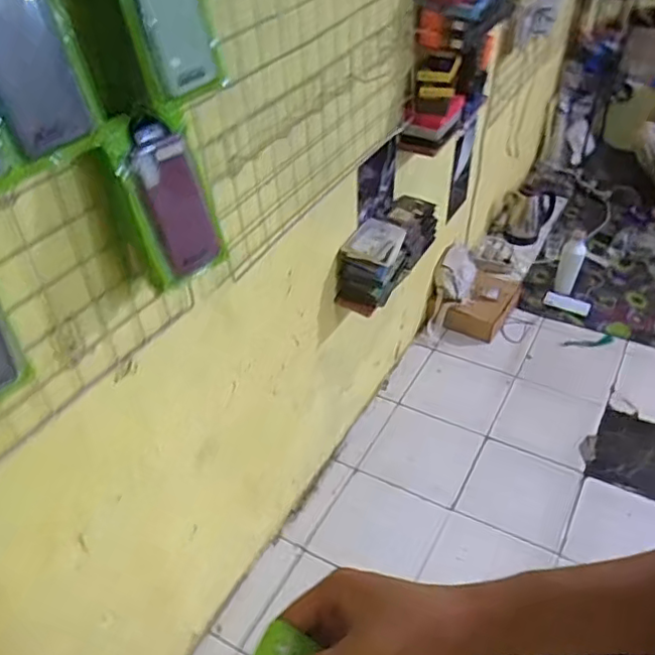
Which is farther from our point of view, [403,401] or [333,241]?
[403,401]

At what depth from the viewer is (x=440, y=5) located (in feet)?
4.339

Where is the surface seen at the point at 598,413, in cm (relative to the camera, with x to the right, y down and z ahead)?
(85.3, 27.5, 190.3)

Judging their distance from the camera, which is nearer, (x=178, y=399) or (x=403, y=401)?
(x=178, y=399)

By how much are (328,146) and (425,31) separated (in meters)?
0.375

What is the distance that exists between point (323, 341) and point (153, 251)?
76.7cm

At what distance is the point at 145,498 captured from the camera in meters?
1.033

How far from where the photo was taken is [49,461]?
0.879 m

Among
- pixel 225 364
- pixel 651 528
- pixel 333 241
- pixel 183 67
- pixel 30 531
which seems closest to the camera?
pixel 183 67

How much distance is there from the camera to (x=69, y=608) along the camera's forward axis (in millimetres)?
994

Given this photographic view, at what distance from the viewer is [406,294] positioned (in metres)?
2.099

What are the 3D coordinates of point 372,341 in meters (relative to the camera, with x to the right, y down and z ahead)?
(0.146, 0.050, 1.994)

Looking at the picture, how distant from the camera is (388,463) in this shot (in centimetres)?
175.1

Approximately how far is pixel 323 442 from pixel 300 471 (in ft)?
0.478

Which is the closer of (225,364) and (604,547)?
(225,364)

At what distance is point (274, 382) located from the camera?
1.325 m

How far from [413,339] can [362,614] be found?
1783mm

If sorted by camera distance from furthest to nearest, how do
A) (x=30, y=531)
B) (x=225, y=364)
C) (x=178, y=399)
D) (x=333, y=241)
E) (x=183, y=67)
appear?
(x=333, y=241) → (x=225, y=364) → (x=178, y=399) → (x=30, y=531) → (x=183, y=67)

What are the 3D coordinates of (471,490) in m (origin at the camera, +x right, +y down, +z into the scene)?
(0.403, 0.459, 1.683)

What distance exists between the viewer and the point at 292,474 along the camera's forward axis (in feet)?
5.125

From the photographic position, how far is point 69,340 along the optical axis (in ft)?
2.596

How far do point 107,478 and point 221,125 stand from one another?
55.9 cm

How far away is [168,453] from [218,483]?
0.188 m
